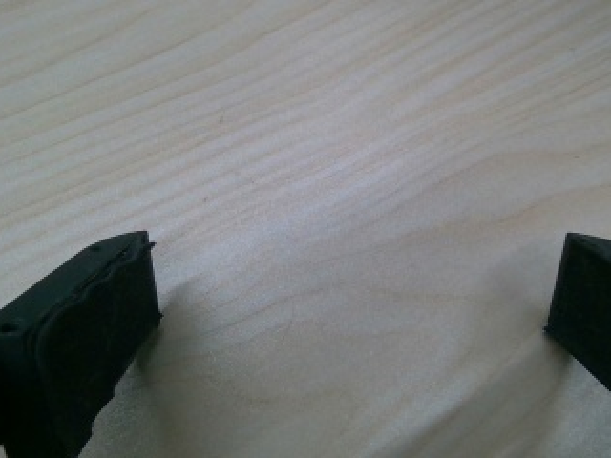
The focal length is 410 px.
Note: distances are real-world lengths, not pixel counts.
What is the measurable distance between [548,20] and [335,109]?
0.09 meters

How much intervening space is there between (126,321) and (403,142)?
0.09 metres

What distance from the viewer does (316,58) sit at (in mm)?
137

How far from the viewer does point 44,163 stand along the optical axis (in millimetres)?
120

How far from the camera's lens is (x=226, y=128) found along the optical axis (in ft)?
0.41

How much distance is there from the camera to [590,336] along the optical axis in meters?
0.07

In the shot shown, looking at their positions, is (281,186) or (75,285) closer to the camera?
(75,285)

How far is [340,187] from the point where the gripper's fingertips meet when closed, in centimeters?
1.8

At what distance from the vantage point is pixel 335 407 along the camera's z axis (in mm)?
90

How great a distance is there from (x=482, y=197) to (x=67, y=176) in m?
0.12

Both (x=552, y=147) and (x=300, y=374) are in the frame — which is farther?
(x=552, y=147)

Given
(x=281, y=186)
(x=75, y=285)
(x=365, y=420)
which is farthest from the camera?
(x=281, y=186)

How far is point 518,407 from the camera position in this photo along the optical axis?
8.9 cm

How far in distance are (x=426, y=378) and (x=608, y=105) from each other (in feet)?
0.35

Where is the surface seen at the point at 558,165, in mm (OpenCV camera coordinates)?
(73, -19, 117)

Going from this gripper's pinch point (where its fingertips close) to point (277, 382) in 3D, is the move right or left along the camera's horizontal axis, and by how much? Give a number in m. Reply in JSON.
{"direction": "left", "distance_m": 0.019}

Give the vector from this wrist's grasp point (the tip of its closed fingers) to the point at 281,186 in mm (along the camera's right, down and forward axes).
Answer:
(-20, -18, 3)

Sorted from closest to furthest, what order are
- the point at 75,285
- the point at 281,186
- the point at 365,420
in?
the point at 75,285 < the point at 365,420 < the point at 281,186

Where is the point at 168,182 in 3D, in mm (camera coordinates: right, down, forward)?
(-38, -13, 116)

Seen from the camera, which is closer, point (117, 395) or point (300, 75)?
point (117, 395)

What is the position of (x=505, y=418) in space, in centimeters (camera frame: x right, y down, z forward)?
(4.3, 4.1, 8.8)

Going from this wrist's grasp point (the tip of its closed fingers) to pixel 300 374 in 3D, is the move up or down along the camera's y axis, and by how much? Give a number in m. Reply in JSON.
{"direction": "down", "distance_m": 0.026}

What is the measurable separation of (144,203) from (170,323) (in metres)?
0.04

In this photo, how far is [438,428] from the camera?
0.286ft

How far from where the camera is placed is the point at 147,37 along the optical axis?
142 mm

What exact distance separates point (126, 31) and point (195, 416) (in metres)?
0.13

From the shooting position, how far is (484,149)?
0.12 metres
